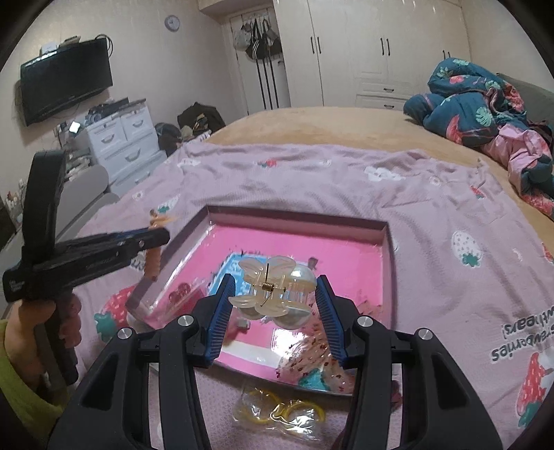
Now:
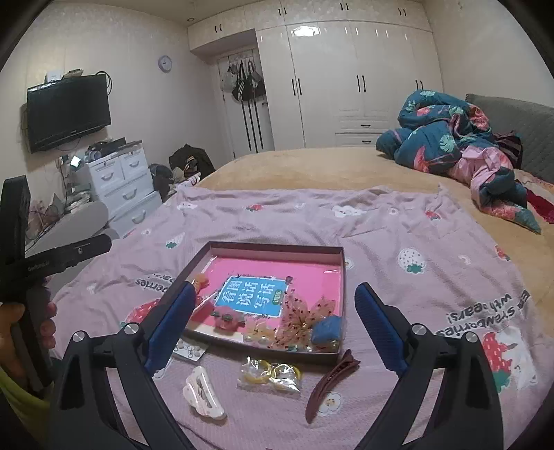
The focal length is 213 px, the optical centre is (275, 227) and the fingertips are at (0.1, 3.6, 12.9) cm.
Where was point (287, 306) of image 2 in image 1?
[311, 310]
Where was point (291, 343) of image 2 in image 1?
[312, 368]
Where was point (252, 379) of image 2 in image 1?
[254, 419]
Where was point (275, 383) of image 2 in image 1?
[287, 429]
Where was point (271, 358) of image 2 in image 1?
[283, 390]
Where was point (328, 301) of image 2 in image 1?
[366, 300]
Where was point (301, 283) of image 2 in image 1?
[329, 268]
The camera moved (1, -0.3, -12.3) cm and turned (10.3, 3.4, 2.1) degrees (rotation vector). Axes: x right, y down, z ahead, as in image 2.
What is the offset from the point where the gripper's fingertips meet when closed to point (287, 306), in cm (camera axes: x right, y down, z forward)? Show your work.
In image 1: (311, 310)
Lens distortion: small
With the camera's turn undone = (311, 310) rotated by (-10.3, -3.4, -2.1) degrees = (305, 356)
Shift in y = 356 - 306 = 50 px
Pixels from centre = 356 - 227 = 129 px
Depth = (focal length × move down - pixels from centre × move ahead) / shift = (213 × (-0.3) - 129 × (-12.3)) / 50 = (-63.9 - (-1586.7)) / 50 = 1522.8 / 50 = 30.5 cm
Right of the camera ≈ 1.8 cm
Down from the camera ≈ 11.9 cm
Offset = (right, down, depth) - fingertips = (1.8, 11.9, 30.5) - (0.1, 3.6, 12.9) = (1.7, 8.3, 17.6) cm
Would the fingertips close on that exact spot? no
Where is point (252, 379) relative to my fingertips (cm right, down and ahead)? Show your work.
In image 1: (254, 419)
Lens distortion: too large to triangulate
Depth by eye ≈ 21.9 cm
Right of the camera ≈ -2.8 cm
Down from the camera ≈ 19.3 cm
Offset = (right, down, depth) - fingertips = (-2.8, 19.3, 21.9) - (0.1, 3.6, 12.9) = (-2.9, 15.7, 9.0) cm
Would the fingertips close on that exact spot? no
